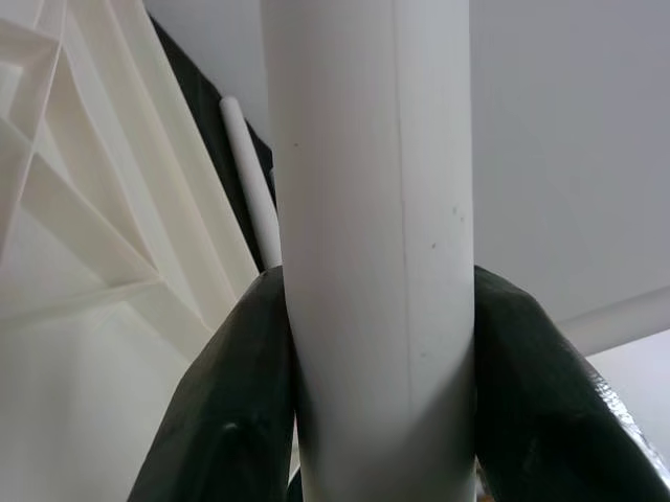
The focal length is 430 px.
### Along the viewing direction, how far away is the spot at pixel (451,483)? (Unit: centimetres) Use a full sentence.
The camera sees the spot at pixel (451,483) at a depth of 6.8 centimetres.

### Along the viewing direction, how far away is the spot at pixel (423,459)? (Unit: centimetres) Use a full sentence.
The camera sees the spot at pixel (423,459) at a depth of 6.6 centimetres.

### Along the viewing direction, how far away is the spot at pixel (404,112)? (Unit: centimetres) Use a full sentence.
The camera sees the spot at pixel (404,112) at a depth of 6.2 centimetres.

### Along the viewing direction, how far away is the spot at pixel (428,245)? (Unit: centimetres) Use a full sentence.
The camera sees the spot at pixel (428,245) at a depth of 6.5 centimetres.

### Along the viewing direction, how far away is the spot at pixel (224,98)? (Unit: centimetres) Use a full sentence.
The camera sees the spot at pixel (224,98) at a depth of 49.1 centimetres.

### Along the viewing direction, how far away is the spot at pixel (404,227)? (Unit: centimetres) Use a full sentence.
The camera sees the spot at pixel (404,227) at a depth of 6.3 centimetres.

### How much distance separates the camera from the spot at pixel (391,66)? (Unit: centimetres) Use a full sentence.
The camera depth at the spot at pixel (391,66) is 6.1 centimetres.

